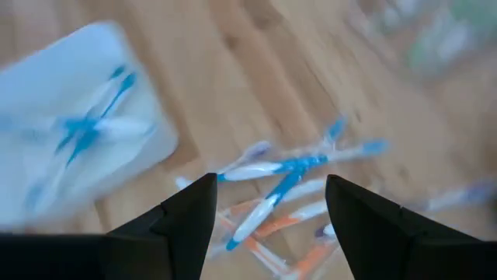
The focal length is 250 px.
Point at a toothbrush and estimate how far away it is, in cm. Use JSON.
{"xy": [262, 210], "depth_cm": 26.9}
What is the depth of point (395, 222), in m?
0.065
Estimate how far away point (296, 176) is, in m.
0.274
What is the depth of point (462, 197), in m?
0.257
